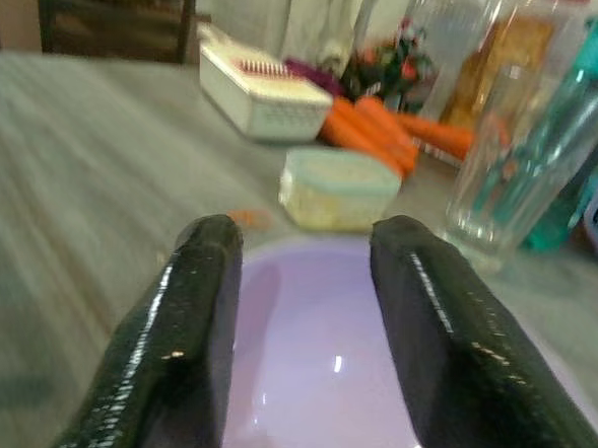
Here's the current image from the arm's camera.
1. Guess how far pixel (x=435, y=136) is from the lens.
Approx. 548 mm
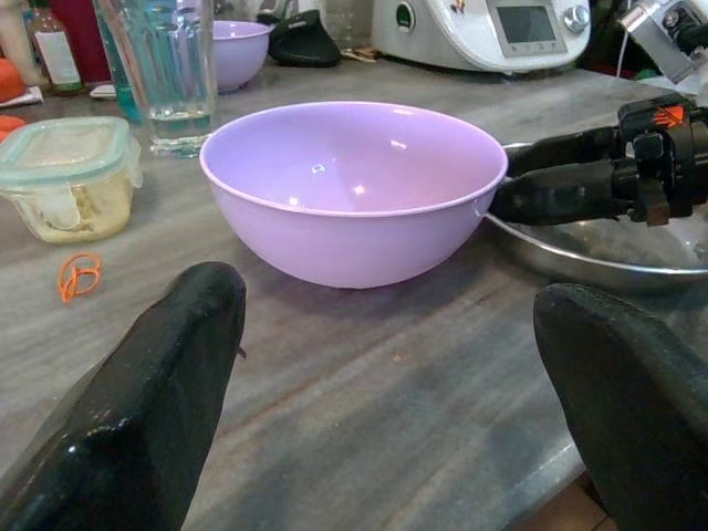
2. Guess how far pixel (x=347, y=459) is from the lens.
Approx. 144 mm
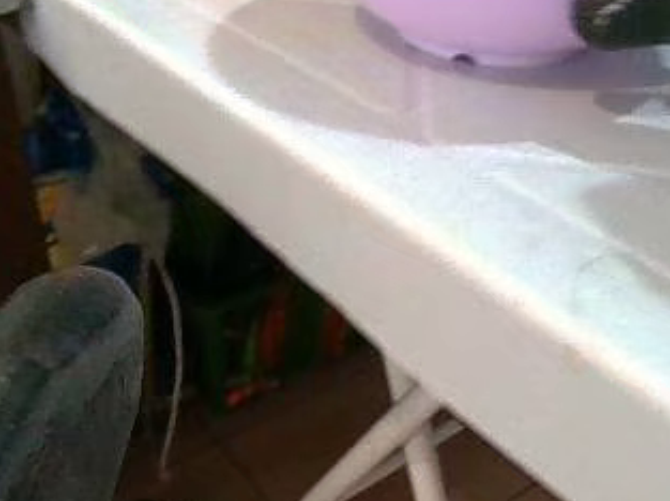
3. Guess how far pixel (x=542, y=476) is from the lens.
Approx. 188 mm
